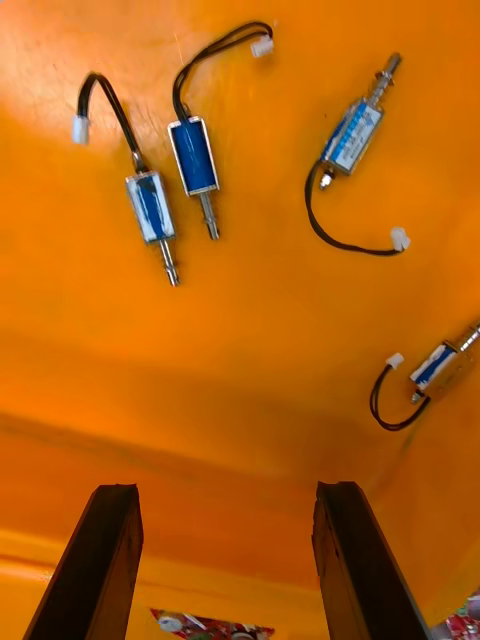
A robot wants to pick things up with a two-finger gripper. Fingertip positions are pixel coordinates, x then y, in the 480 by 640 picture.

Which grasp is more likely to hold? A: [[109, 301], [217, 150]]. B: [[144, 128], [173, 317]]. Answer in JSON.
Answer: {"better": "B", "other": "blocked"}

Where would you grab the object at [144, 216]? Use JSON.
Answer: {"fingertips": [[124, 240], [201, 223]]}

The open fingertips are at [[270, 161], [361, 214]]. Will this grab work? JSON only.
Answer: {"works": false, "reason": "slips"}

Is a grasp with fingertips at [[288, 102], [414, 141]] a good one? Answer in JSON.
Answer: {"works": true}

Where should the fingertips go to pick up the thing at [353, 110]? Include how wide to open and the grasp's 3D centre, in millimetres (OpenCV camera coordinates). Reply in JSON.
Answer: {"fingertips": [[319, 102], [387, 143]], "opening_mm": 37, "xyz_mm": [55, -83, 174]}

